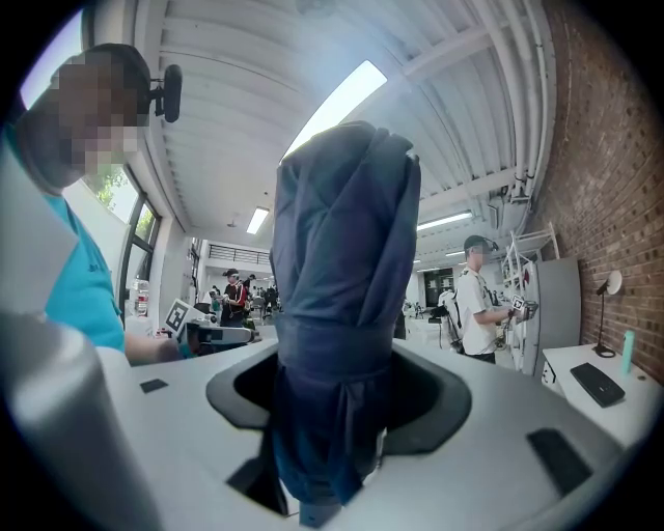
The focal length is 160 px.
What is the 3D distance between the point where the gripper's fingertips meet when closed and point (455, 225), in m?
4.540

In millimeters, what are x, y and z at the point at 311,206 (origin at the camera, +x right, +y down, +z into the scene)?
(-13, -29, 76)

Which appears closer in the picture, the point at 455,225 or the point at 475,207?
the point at 475,207

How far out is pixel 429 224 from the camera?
258.0cm

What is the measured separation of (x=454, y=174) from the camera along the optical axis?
1.769m

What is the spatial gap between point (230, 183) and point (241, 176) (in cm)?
28.5

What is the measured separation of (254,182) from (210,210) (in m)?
1.594

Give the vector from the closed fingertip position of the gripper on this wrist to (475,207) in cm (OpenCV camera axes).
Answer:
(284.0, -121.4, 235.9)

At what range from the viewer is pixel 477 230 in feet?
11.302

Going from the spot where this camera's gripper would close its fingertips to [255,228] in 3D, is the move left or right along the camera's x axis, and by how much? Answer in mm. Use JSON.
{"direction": "left", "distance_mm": 1604}

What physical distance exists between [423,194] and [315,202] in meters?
2.951

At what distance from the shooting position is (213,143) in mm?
1305

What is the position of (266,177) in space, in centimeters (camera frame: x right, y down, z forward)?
(-105.5, -129.3, 203.4)

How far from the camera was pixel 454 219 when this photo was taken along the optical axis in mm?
2267

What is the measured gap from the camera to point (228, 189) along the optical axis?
7.183 feet

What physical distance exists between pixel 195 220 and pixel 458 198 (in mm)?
5563

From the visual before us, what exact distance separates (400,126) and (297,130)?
42.84 inches

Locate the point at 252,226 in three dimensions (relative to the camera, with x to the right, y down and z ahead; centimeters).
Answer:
(-162.6, -73.3, 275.1)

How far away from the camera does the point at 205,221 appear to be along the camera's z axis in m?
3.151

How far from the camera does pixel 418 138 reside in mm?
1337

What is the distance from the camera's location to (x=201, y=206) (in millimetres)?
2572

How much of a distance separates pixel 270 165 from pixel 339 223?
236.0cm
